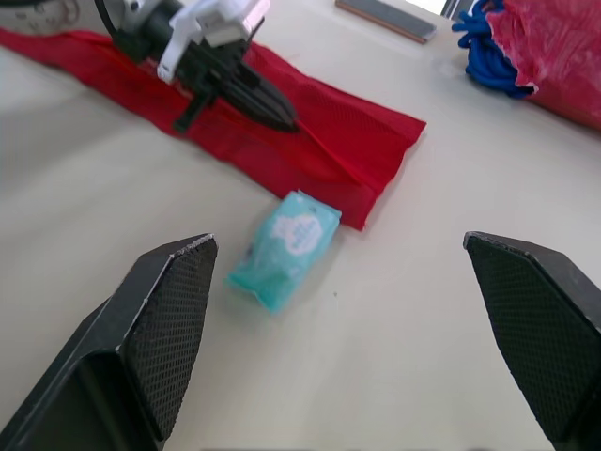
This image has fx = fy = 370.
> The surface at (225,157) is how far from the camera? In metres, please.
Approximately 0.308 m.
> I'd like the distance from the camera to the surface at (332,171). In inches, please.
Its depth is about 12.2 in.
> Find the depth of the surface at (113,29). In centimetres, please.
Roughly 27.4 cm.
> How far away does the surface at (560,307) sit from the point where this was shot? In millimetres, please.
Approximately 64 mm.
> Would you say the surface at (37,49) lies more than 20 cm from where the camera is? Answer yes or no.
Yes
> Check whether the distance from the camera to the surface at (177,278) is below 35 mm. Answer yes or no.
No
